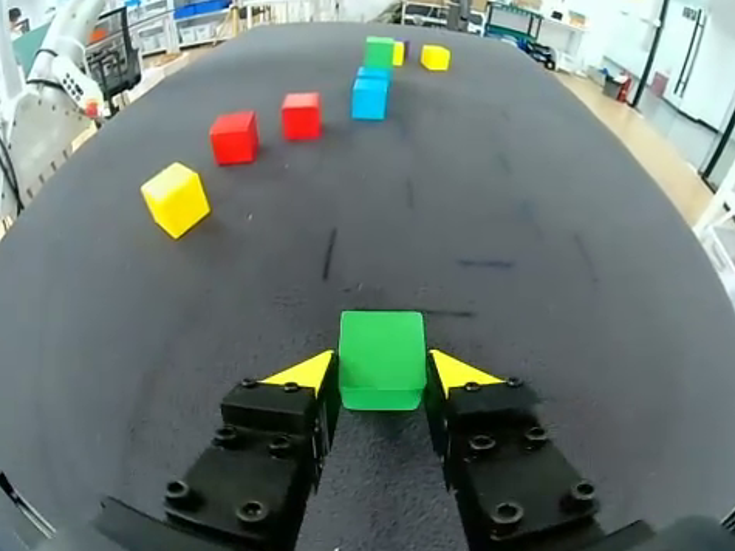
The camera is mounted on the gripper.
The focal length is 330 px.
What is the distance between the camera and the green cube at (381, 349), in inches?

4.3

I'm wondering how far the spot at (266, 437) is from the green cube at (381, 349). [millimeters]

51

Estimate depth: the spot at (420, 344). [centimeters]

10.8

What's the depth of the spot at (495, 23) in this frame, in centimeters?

294.5

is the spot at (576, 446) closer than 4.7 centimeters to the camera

no

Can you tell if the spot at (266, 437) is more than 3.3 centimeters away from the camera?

yes

